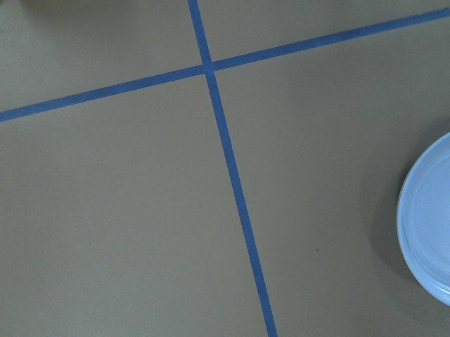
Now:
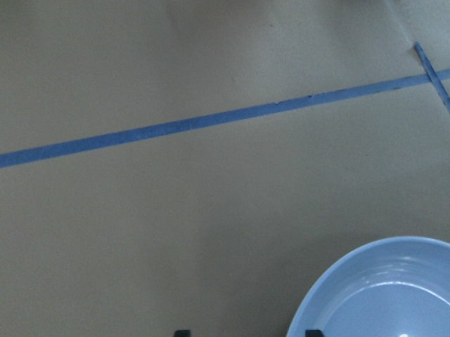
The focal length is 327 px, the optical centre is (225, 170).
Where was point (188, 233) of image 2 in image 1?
[348, 110]
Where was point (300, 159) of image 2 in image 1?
[430, 61]
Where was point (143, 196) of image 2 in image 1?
[321, 86]
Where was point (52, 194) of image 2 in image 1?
[267, 83]
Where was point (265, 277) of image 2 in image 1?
[394, 140]
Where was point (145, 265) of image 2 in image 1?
[322, 128]
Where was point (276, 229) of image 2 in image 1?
[405, 111]
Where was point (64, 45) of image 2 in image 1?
out of view
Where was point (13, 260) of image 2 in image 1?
[250, 121]
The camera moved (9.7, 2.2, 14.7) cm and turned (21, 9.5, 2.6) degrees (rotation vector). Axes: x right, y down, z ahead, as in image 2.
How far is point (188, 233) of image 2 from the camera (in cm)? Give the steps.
Match in image 1: (348, 110)
Lens distortion: small
Without the rotation = (348, 110) rotated by (-21, -9.5, -2.6) degrees = (289, 227)
Parallax in x = 289 - 188 = 101 px
Pixels from centre = 289 - 225 = 64 px
Depth = (focal length * move right - pixels from centre * move ahead) / parallax = (327 * 9.7 - 64 * 14.7) / 101 = (3171.9 - 940.8) / 101 = 2231.1 / 101 = 22.1 cm
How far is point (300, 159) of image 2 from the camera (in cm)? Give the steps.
Match in image 1: (430, 61)
Lens distortion: small
Without the rotation = (430, 61) rotated by (-21, -9.5, -2.6) degrees = (351, 182)
Parallax in x = 351 - 300 = 51 px
Pixels from centre = 351 - 225 = 126 px
Depth = (focal length * move right - pixels from centre * move ahead) / parallax = (327 * 9.7 - 126 * 14.7) / 51 = (3171.9 - 1852.2) / 51 = 1319.7 / 51 = 25.9 cm
